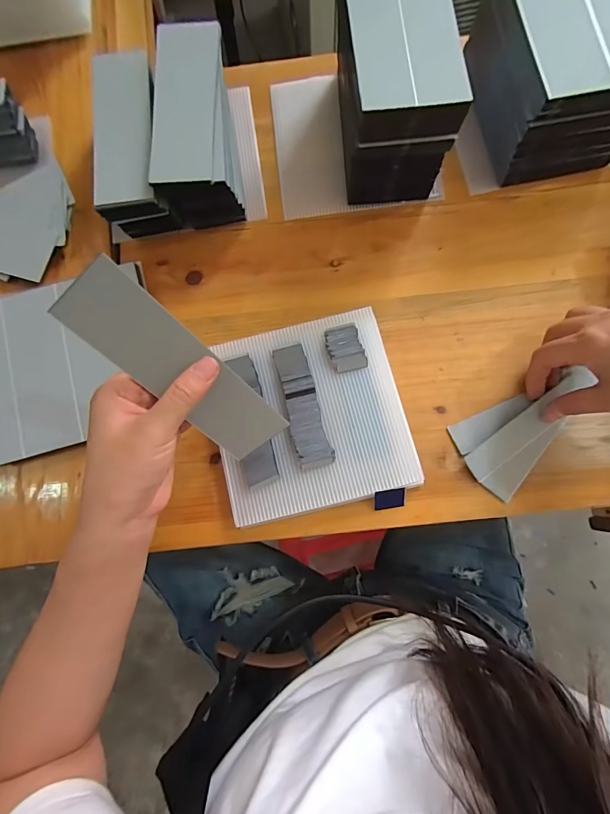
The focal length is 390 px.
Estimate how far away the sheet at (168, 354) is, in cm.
25.1
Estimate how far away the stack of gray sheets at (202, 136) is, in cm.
35.5
